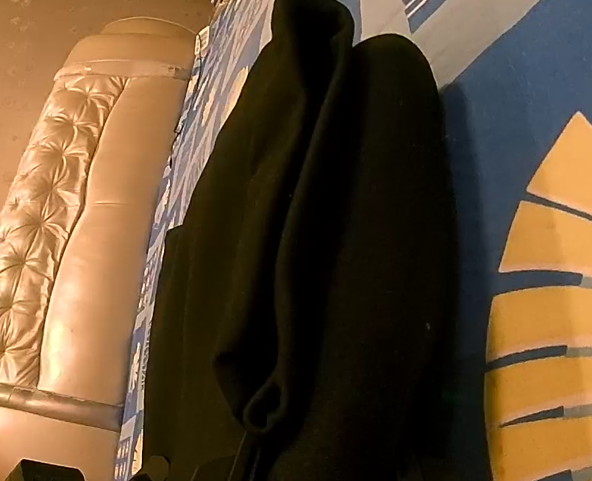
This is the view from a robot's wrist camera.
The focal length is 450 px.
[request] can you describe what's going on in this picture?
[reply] a dark piece of folded fabric, maybe clothing, is lying on a patterned sheet. off to the left there's a shiny padded panel with a tufted section, which looks like a headboard. the lighting is warm and a bit dim.
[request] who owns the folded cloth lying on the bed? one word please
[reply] unknown
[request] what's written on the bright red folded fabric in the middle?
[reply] the folded fabric in the middle is black, not red, and i don't see any writing on it.
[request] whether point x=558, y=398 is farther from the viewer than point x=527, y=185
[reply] No
